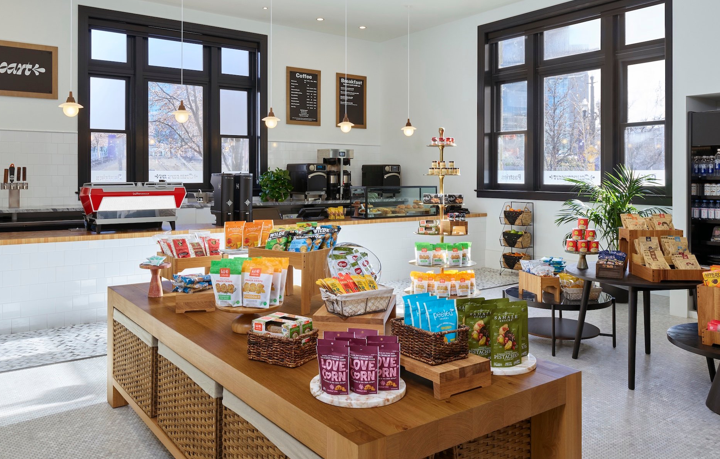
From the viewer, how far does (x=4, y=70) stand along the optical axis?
21.6ft

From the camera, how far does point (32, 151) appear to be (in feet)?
22.3

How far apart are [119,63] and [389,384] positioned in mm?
7261

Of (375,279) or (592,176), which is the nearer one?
(375,279)

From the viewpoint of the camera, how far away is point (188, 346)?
2.20 m

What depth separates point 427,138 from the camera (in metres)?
8.98

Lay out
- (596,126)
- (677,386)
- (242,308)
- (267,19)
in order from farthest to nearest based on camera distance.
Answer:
1. (267,19)
2. (596,126)
3. (677,386)
4. (242,308)

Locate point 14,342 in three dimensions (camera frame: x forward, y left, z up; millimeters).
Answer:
(4527, 2716, -883)

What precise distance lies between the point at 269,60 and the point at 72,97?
360 centimetres

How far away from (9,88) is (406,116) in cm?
555

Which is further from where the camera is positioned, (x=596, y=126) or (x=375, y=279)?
(x=596, y=126)

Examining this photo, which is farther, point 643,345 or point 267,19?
point 267,19

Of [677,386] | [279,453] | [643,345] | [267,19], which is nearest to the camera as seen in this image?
[279,453]

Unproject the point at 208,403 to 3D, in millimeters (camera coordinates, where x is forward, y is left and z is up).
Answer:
(2152, 565, -649)

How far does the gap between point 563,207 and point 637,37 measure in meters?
2.13

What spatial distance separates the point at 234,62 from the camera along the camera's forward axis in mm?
8482

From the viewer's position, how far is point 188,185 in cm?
807

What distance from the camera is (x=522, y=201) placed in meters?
7.69

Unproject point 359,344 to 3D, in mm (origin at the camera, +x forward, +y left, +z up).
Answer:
(1576, 0, -314)

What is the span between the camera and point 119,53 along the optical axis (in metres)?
7.52

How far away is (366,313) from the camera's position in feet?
6.56

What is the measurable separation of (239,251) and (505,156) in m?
5.68

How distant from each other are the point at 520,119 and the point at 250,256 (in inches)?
237
